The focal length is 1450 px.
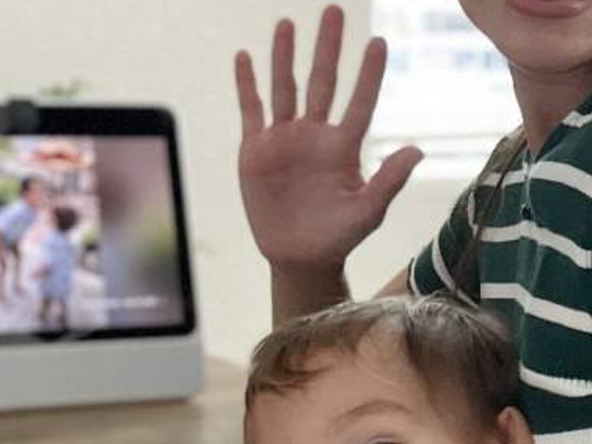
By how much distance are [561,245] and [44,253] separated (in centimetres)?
66

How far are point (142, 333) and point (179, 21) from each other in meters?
0.47

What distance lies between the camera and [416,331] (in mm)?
979

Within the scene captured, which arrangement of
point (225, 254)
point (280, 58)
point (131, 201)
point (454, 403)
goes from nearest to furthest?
point (454, 403), point (280, 58), point (131, 201), point (225, 254)

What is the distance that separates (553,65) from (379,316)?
0.68 ft

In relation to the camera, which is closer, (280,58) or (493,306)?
(493,306)

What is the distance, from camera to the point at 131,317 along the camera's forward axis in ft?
4.65

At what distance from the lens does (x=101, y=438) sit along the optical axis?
1.24 metres

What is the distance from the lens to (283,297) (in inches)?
49.1

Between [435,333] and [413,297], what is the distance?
0.32 feet

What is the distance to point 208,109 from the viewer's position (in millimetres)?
1760

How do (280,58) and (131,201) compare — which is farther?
(131,201)

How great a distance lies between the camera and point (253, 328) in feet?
6.03

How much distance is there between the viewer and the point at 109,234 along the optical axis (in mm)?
1432

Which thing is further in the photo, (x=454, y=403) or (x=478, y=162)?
(x=478, y=162)

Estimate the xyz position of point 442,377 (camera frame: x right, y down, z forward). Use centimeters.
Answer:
(10, 10, 96)

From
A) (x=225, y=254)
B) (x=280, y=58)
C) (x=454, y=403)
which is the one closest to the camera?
(x=454, y=403)

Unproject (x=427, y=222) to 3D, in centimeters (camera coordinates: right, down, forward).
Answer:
(18, 0, 199)

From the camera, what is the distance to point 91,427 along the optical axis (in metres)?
1.28

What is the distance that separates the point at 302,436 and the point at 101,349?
0.45 m

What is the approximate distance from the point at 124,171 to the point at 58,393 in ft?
0.78

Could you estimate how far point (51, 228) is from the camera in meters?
1.40

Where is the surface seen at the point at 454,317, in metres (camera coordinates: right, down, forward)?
(0.11, 0.06, 0.98)
